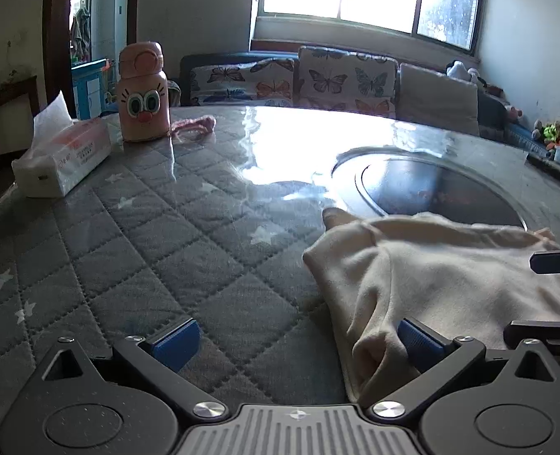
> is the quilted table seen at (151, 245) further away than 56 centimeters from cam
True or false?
False.
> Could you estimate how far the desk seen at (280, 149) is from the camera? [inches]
It's roughly 16.2 inches from the lens.
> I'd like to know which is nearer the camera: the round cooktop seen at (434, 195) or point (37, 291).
Looks like point (37, 291).
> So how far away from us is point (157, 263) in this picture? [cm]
About 21.8 centimeters from the camera.
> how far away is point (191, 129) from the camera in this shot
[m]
I'd estimate 0.460 meters.
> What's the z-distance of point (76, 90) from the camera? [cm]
The camera is 239.5 centimeters from point (76, 90).
